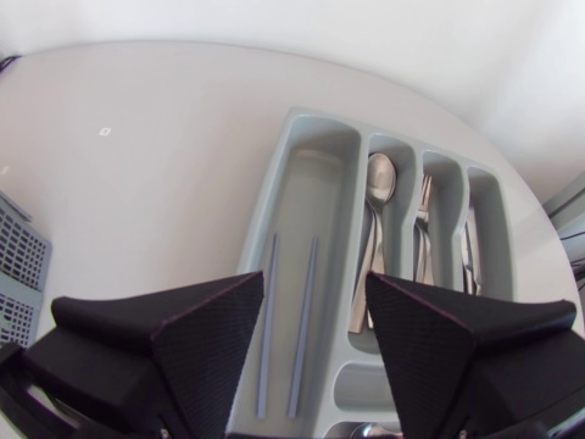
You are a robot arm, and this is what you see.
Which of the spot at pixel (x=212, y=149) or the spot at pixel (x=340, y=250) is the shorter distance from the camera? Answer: The spot at pixel (x=340, y=250) is closest.
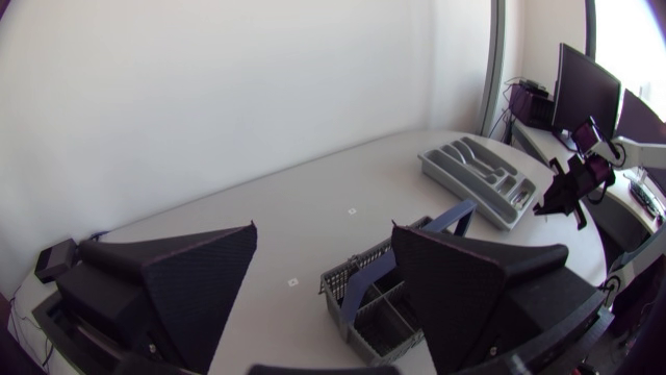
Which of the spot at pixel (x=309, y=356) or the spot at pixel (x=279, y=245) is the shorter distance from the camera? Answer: The spot at pixel (x=309, y=356) is closest.
